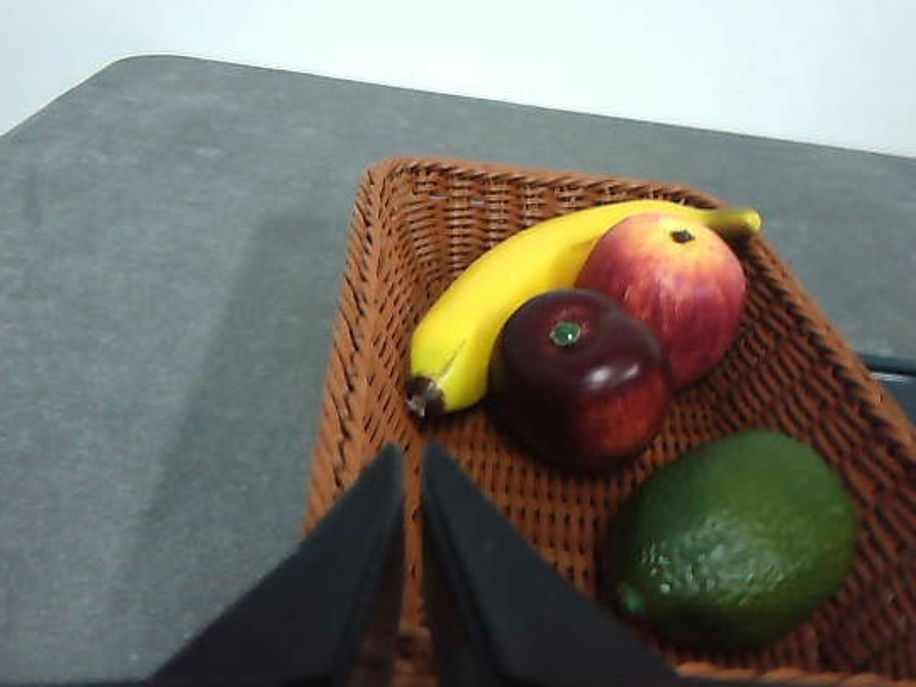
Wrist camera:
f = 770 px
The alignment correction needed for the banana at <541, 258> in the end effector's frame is 57 millimeters to the right and 42 millimeters down.
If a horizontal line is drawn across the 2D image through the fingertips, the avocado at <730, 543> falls below it.
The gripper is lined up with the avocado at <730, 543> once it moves 86 millimeters to the right and 72 millimeters down.
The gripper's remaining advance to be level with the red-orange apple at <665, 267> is 190 millimeters.
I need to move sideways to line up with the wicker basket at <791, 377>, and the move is 149 millimeters to the right.
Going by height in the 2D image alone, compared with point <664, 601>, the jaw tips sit higher.
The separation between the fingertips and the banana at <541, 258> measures 235 millimeters.
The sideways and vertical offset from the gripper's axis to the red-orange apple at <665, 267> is 102 millimeters to the right and 34 millimeters down.
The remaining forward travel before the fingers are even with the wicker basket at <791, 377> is 169 millimeters.
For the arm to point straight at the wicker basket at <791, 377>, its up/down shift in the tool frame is 73 millimeters down.
